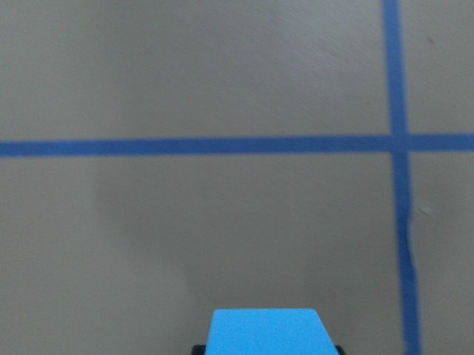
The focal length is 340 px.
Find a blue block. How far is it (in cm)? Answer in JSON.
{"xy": [241, 332], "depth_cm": 14.0}
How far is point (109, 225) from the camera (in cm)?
21.5
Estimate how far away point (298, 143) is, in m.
0.21
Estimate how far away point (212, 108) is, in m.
0.21
